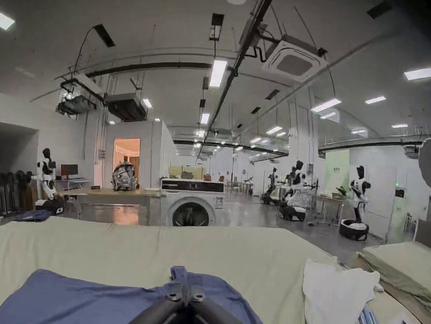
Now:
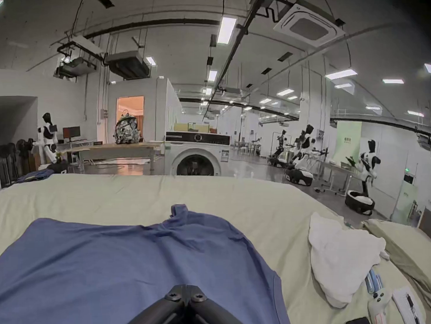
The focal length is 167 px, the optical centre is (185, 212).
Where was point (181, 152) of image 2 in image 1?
[176, 200]
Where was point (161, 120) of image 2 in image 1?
[157, 162]
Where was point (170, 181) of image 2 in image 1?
[167, 234]
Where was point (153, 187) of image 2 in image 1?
[151, 242]
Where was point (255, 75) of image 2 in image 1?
[245, 115]
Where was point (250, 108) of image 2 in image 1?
[241, 148]
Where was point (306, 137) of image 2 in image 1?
[297, 173]
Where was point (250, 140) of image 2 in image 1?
[243, 179]
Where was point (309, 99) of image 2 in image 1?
[297, 134]
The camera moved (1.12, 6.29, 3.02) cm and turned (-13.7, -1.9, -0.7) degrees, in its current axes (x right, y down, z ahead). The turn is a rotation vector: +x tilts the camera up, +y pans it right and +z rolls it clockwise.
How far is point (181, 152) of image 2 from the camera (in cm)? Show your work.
Match in image 1: (176, 200)
Lens distortion: small
Without the rotation = (176, 200) rotated by (13.7, 1.9, 0.7) degrees = (182, 158)
Shift in y = 158 − 152 = 6 px, too small to triangulate
Estimated depth ≈ 142.5 cm
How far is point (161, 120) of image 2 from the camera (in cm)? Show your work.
Match in image 1: (157, 162)
Lens distortion: too large to triangulate
Estimated depth ≈ 560.5 cm
